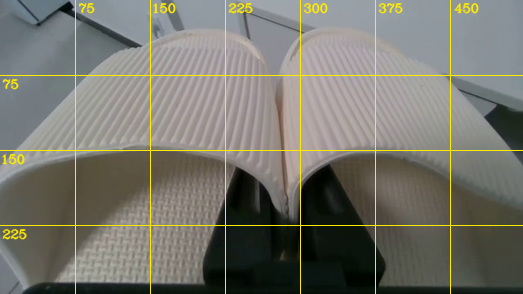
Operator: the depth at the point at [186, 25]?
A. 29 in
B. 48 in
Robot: A
